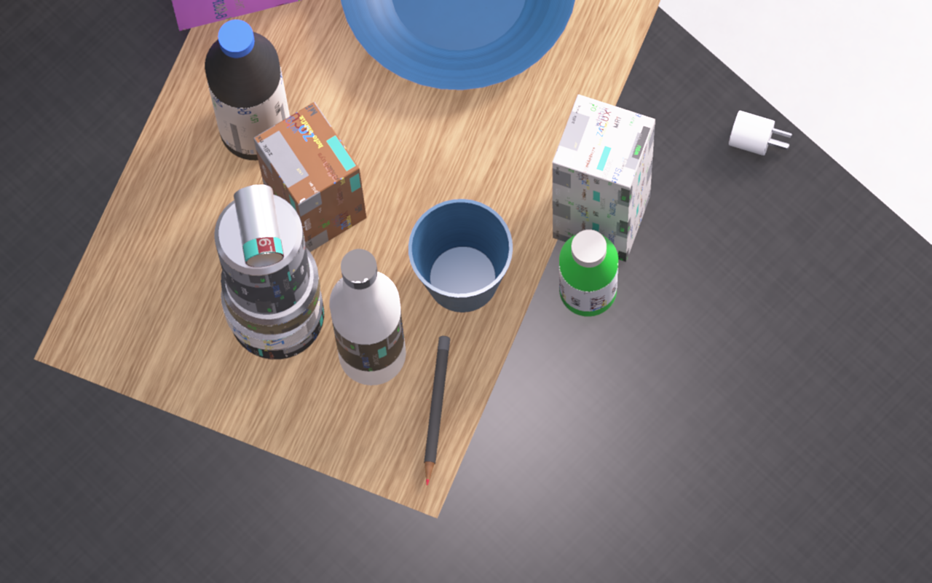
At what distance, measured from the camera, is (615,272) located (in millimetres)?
3154

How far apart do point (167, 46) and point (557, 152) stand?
0.44m

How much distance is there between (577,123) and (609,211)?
0.310 feet

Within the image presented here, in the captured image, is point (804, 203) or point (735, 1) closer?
point (804, 203)

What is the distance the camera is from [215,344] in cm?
322.0

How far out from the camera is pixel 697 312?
3219 millimetres

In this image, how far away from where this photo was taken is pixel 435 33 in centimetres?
331.0

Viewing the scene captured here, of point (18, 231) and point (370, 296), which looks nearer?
point (370, 296)

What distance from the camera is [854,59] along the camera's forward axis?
425.0 centimetres

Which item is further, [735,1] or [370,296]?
[735,1]

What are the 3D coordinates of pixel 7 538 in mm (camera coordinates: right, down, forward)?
(-402, 216, 3166)

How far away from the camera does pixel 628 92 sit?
3291mm

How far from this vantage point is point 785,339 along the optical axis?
3.21m

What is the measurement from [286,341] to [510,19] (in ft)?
1.26

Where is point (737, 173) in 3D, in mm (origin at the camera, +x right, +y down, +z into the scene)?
(246, -106, 3262)

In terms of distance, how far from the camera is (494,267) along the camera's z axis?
10.602 ft

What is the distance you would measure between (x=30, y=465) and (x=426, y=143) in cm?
46.1

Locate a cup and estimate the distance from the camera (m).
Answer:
[460, 253], 3.239 m
